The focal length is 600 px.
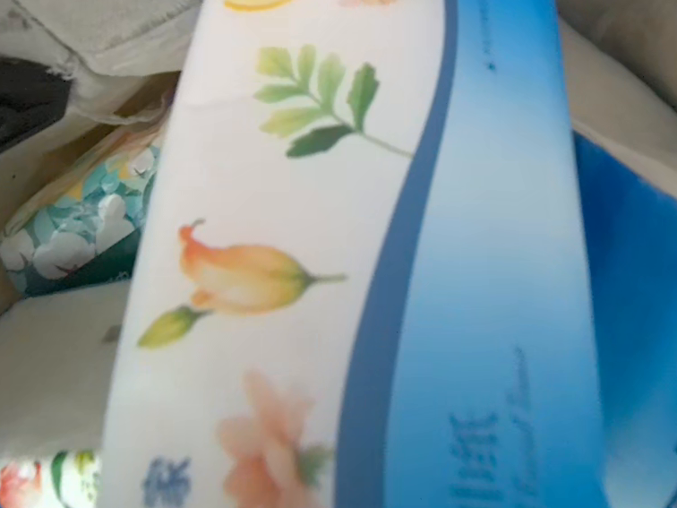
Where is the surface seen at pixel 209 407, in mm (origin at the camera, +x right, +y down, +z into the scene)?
(-15, 16, 72)

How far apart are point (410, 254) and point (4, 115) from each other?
0.089 meters

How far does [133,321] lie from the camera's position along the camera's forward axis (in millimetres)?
76

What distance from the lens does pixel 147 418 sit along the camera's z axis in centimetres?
7.1

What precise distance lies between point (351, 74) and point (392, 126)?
12 millimetres

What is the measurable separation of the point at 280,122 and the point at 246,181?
12mm

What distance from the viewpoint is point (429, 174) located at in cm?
8.8

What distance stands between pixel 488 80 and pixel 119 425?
2.81 inches

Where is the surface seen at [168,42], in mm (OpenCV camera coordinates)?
(-37, -43, 127)

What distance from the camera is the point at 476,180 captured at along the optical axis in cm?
8.8

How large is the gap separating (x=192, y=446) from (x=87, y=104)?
3.46 inches

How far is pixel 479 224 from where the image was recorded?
0.274ft

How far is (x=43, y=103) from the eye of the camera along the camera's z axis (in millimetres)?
123

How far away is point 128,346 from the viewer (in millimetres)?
74

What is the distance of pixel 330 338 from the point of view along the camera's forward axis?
0.245 feet

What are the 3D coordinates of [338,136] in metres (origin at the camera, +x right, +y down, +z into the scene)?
(0.000, -0.017, 0.092)

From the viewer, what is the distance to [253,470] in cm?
7.0

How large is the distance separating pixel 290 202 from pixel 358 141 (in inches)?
0.61
